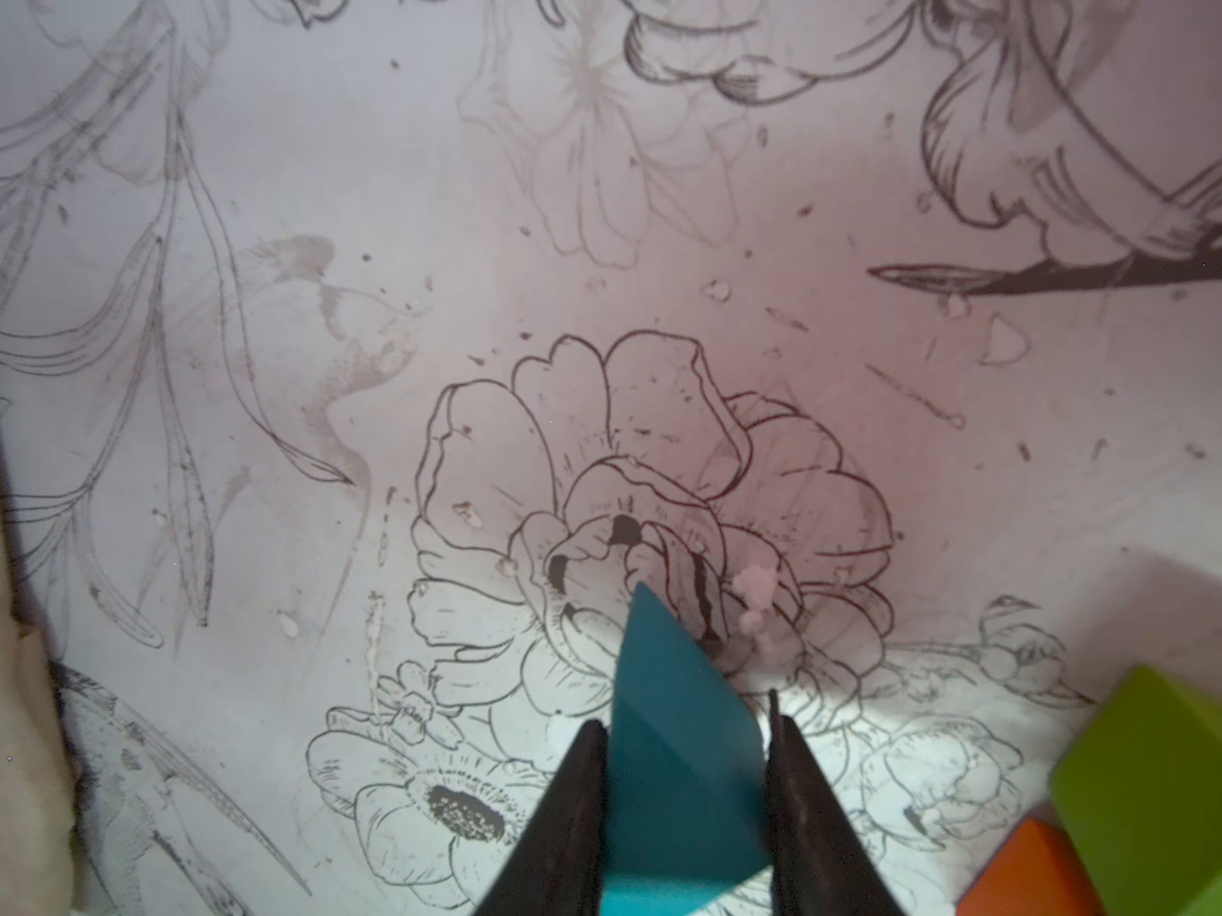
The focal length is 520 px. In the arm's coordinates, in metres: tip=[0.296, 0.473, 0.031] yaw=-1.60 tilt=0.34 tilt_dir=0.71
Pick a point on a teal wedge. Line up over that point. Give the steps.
Teal wedge: pixel (680, 789)
Spot straight below the gripper: (687, 751)
Error right in the picture ≈ 0.002 m
Error up in the picture ≈ 0.003 m
Picture right, in the arm's axes = (cos(yaw), sin(yaw)) = (cos(-1.60), sin(-1.60)) = (-0.029, -1.000)
Picture up, in the arm's axes = (-sin(yaw), cos(yaw)) = (1.000, -0.029)
Move = error right · picture right + error up · picture up = 0.002 · (-0.029, -1.000) + 0.003 · (1.000, -0.029) = (0.003, -0.002) m
New position = tip + move = (0.296, 0.473) + (0.003, -0.002) = (0.299, 0.471) m
Length of the move = √(0.003² + (-0.002)²) = 0.004 m
Lined up before moving (within 0.02 m)? 0.004 < 0.02, so yes
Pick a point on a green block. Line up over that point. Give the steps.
Green block: pixel (1210, 800)
Spot straight below the gripper: (687, 751)
Error right in the picture ≈ 0.075 m
Error up in the picture ≈ 0.011 m, after correcting for the viewing angle (in raw pixels, the point is below the landing spot)
Picture right, in the arm's axes = (cos(yaw), sin(yaw)) = (cos(-1.60), sin(-1.60)) = (-0.029, -1.000)
Picture up, in the arm's axes = (-sin(yaw), cos(yaw)) = (1.000, -0.029)
Move = error right · picture right + error up · picture up = 0.075 · (-0.029, -1.000) + 0.011 · (1.000, -0.029) = (0.009, -0.075) m
New position = tip + move = (0.296, 0.473) + (0.009, -0.075) = (0.305, 0.398) m
Length of the move = √(0.009² + (-0.075)²) = 0.076 m
Lined up before moving (within 0.02 m)? 0.076 ≥ 0.02, so no
